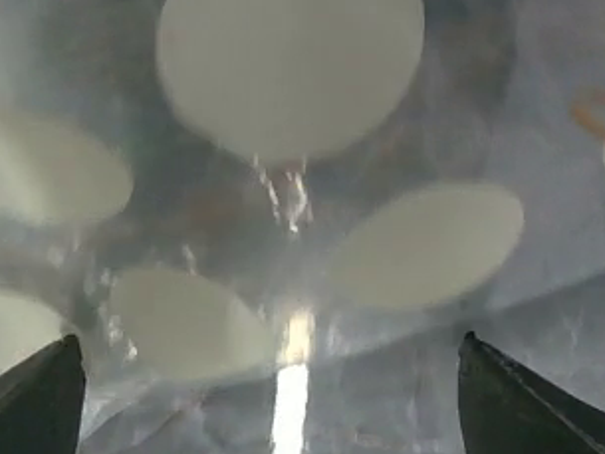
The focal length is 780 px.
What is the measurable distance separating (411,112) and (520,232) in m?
0.032

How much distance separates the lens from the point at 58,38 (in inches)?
4.63

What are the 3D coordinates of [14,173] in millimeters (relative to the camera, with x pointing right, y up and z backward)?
(-49, 9, -132)

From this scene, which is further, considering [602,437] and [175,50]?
[175,50]

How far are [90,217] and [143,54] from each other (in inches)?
1.32

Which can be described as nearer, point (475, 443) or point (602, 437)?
point (602, 437)

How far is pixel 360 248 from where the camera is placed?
0.141 metres

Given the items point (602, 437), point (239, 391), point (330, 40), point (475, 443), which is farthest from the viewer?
point (239, 391)

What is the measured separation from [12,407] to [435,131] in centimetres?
7.7

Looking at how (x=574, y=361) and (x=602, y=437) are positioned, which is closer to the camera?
(x=602, y=437)

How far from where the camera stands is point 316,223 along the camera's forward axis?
0.452 ft

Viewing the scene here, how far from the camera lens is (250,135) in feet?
0.418

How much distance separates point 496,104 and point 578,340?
57mm

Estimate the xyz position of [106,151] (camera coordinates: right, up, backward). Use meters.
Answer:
(-0.033, 0.013, -0.129)

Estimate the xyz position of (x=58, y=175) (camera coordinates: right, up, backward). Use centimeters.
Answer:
(-4.2, 0.9, -13.2)

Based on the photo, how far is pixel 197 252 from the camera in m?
0.142

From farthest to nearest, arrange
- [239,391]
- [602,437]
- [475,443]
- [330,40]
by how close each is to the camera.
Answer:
1. [239,391]
2. [475,443]
3. [330,40]
4. [602,437]

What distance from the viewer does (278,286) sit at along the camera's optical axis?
0.481 ft

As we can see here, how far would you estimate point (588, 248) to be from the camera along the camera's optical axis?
0.463 ft

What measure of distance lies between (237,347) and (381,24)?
0.072m

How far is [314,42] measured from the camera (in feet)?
0.388

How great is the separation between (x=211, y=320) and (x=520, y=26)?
0.078 metres

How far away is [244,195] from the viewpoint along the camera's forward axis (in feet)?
0.441
